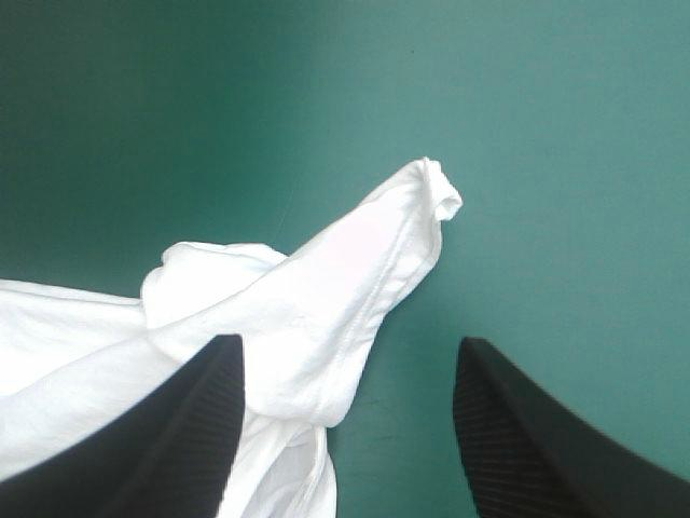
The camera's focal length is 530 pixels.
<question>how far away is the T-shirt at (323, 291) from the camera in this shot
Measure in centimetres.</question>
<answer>30.6 centimeters</answer>
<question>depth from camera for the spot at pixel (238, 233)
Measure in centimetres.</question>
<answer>35.5 centimeters</answer>
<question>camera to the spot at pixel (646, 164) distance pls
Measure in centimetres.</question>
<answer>32.1 centimeters</answer>
